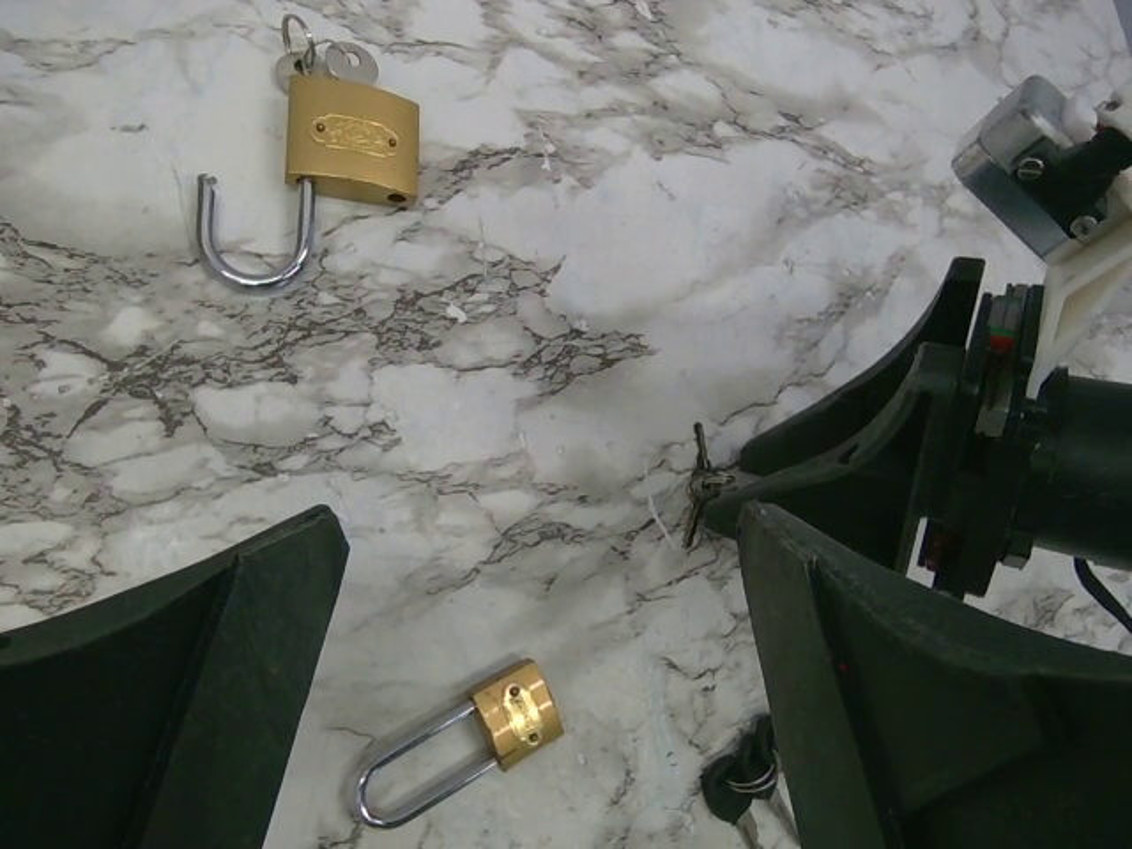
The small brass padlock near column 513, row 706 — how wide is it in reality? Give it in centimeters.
2.6 cm
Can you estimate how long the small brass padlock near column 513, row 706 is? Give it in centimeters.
7.4 cm
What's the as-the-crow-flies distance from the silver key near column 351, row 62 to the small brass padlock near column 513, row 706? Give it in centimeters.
25.1 cm
